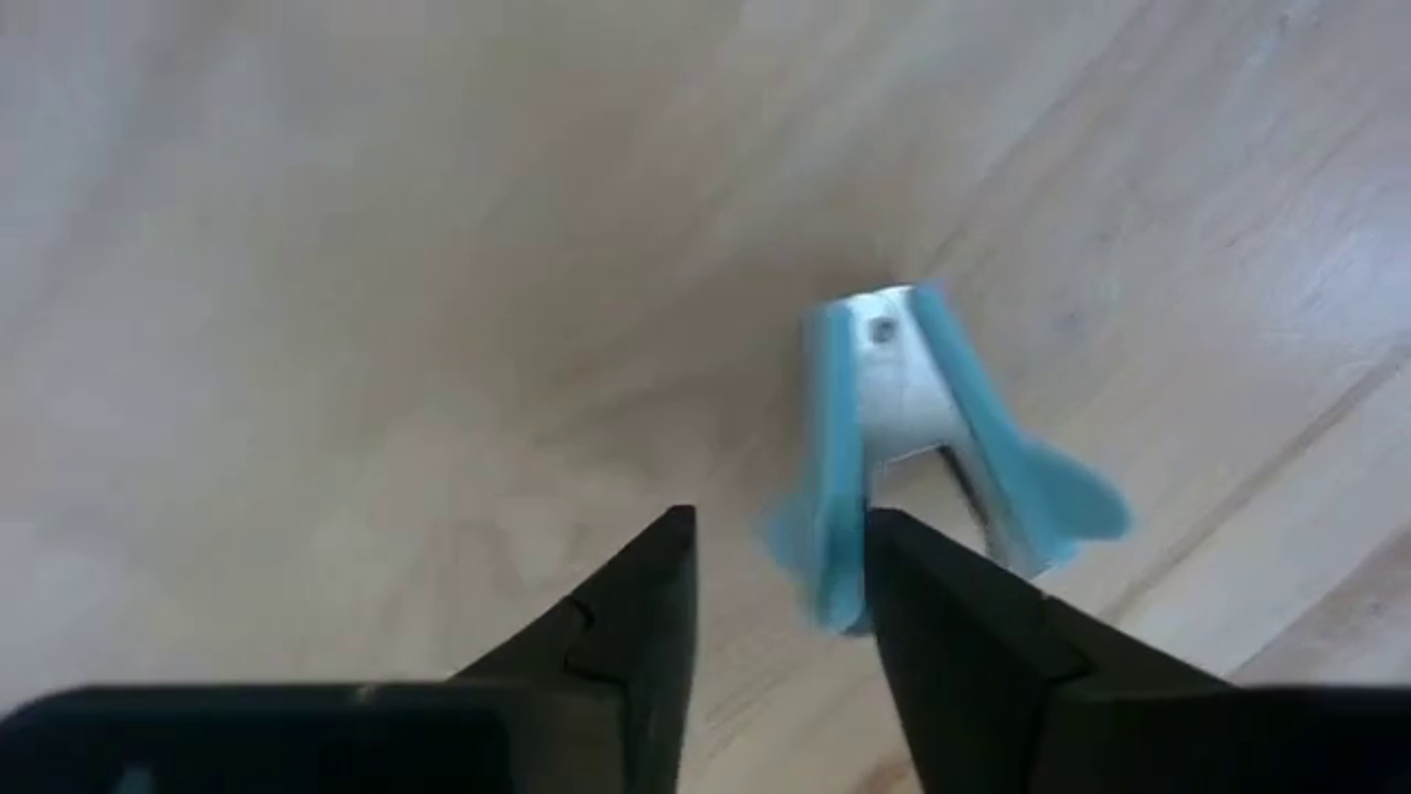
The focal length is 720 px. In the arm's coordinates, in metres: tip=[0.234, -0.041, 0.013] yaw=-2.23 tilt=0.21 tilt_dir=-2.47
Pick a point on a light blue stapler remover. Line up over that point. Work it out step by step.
Light blue stapler remover: pixel (905, 395)
Going straight down, the gripper lands at: (742, 463)
Error right in the image ≈ 0.022 m
Error up in the image ≈ 0.017 m
Image right, in the arm's axes = (cos(yaw), sin(yaw)) = (cos(-2.23), sin(-2.23)) = (-0.612, -0.790)
Image up, in the arm's axes = (-sin(yaw), cos(yaw)) = (0.790, -0.612)
Move = error right × image right + error up × image up = 0.022 × (-0.612, -0.790) + 0.017 × (0.790, -0.612) = (0.000, -0.028) m
New position = tip + move = (0.234, -0.041) + (0.000, -0.028) = (0.234, -0.069) m
Length of the move = √(0.000² + (-0.028)²) = 0.028 m
Lined up to begin with (within 0.02 m)? 0.028 ≥ 0.02, so no
